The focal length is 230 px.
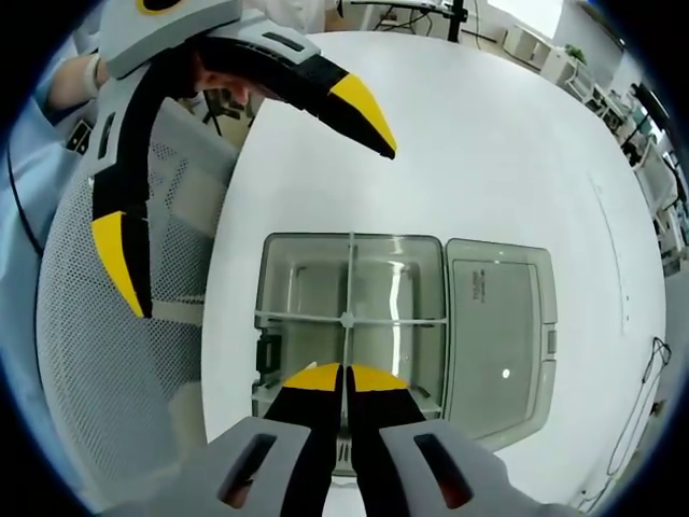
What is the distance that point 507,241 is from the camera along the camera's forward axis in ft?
0.596

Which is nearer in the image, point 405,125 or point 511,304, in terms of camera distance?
point 511,304

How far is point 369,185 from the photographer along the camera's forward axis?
0.205 meters

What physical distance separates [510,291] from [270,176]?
0.813ft

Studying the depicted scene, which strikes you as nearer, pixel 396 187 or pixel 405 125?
pixel 396 187

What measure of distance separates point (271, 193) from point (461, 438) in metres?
0.231

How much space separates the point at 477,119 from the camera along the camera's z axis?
231mm

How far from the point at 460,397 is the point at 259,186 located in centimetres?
25.7

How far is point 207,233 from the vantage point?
0.215 m

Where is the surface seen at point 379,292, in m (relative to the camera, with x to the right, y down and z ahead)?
(0.027, 0.021, 0.176)

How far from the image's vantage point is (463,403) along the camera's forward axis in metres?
0.124

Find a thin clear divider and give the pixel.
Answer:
(350, 270)

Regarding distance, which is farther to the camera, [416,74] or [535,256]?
[416,74]

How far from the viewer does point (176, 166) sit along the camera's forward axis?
0.173 meters

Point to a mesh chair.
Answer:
(163, 280)

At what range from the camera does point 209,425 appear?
0.149 metres

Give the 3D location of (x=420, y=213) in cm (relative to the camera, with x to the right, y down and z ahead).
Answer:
(6.8, -4.6, 19.4)

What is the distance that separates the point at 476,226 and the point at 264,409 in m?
0.228

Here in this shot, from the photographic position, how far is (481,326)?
0.454 feet
